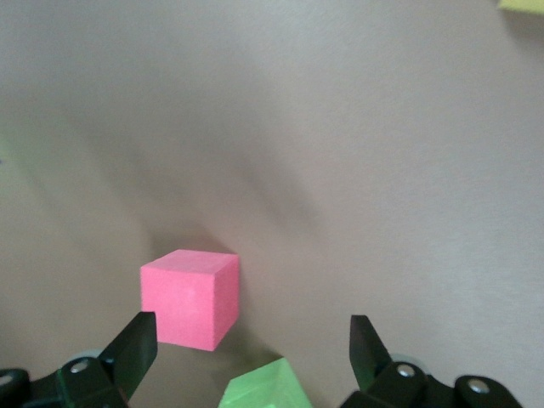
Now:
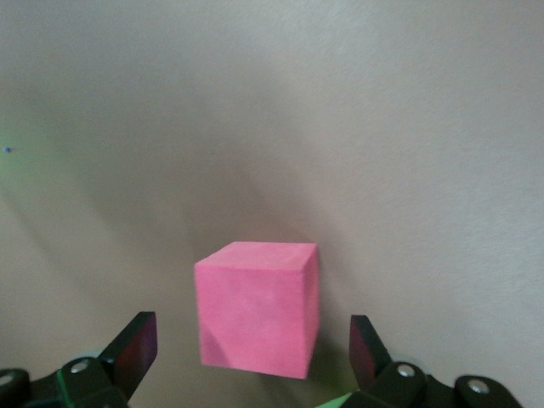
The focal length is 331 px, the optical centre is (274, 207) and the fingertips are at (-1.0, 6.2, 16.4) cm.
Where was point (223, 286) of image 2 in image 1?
[160, 284]
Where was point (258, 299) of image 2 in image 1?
[183, 294]
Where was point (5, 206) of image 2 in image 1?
out of view
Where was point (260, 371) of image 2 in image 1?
[183, 345]
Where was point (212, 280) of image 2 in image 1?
[153, 278]
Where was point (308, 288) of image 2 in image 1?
[221, 288]
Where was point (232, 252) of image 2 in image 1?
[173, 257]
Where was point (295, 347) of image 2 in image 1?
[207, 329]
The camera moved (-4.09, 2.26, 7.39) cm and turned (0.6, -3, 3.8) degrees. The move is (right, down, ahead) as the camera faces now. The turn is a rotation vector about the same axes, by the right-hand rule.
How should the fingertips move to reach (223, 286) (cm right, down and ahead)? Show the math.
Match in image 1: (160, 284)
Lens distortion: small
Without the rotation = (160, 284) rotated by (-0.6, 3, -3.8) degrees = (184, 293)
Shift in x = 184 - 223 = -39 px
Pixels from centre = 184 - 274 = -90 px
Depth = (focal length × move right - pixels from centre × move ahead) / shift = (331 × (-4.09) - (-90) × 7.39) / (-39) = (-1353.79 - (-665.1)) / (-39) = -688.69 / (-39) = 17.7 cm
Right of the camera = (x - centre x) × depth / focal length = (223 - 274) × 17.7 / 331 = -2.7 cm
Down from the camera = (y - centre y) × depth / focal length = (286 - 207) × 17.7 / 331 = 4.2 cm
Offset = (right, down, depth) - fingertips = (-2.7, 4.2, 17.7) - (-1.0, 6.2, 16.4) = (-1.7, -2.0, 1.3) cm
Is that point where the fingertips would close? no
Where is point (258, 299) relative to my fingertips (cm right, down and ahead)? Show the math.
Match in image 1: (183, 294)
Lens distortion: small
Without the rotation = (183, 294) rotated by (-0.6, 3, -3.8) degrees = (207, 302)
Shift in x = 207 - 258 = -51 px
Pixels from centre = 207 - 274 = -67 px
Depth = (focal length × move right - pixels from centre × move ahead) / shift = (331 × (-4.09) - (-67) × 7.39) / (-51) = (-1353.79 - (-495.13)) / (-51) = -858.66 / (-51) = 16.8 cm
Right of the camera = (x - centre x) × depth / focal length = (258 - 274) × 16.8 / 331 = -0.8 cm
Down from the camera = (y - centre y) × depth / focal length = (299 - 207) × 16.8 / 331 = 4.7 cm
Offset = (right, down, depth) - fingertips = (-0.8, 4.7, 16.8) - (-1.0, 6.2, 16.4) = (0.2, -1.5, 0.4) cm
Is that point where the fingertips would close? maybe
